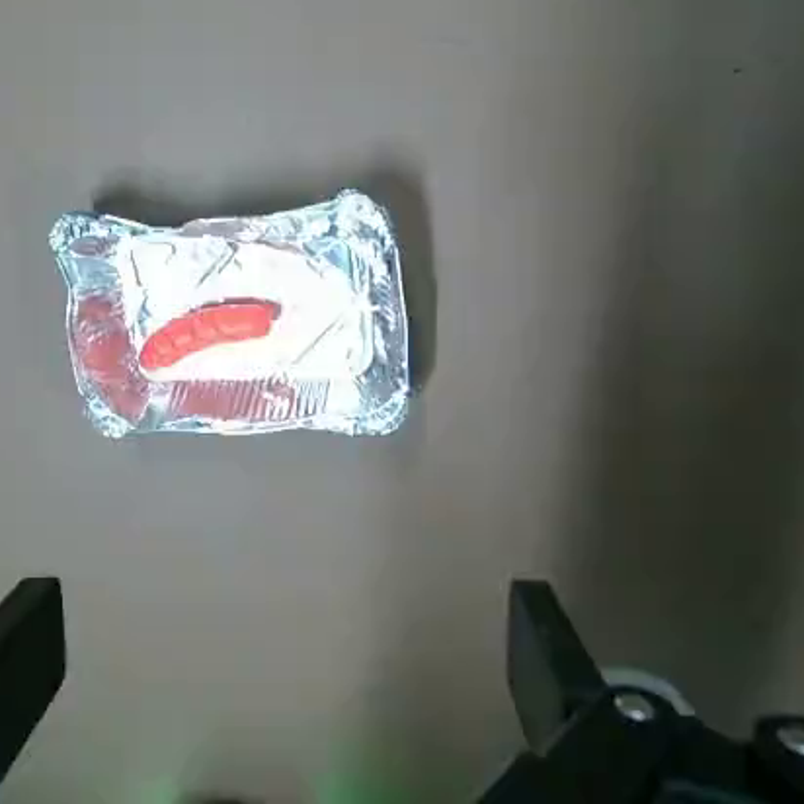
Give the pixel coordinates of the aluminum foil pan. -> column 377, row 397
Locate the sausage with one point. -> column 211, row 332
